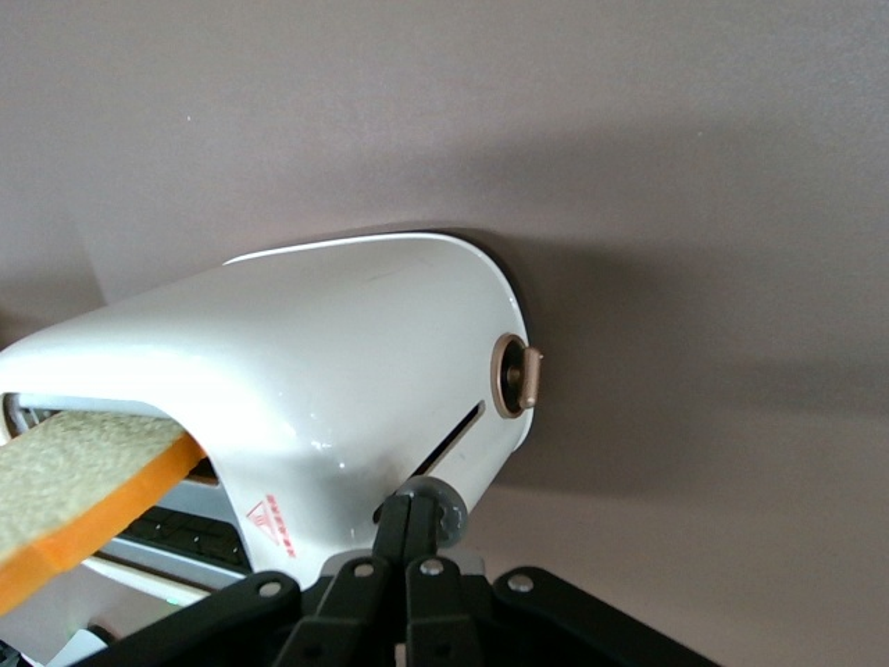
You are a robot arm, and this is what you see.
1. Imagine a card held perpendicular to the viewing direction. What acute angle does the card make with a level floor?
36°
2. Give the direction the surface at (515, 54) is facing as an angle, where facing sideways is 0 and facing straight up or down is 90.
90°
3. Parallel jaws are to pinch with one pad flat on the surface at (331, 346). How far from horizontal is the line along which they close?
3°
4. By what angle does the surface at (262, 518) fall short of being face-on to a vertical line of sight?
4°
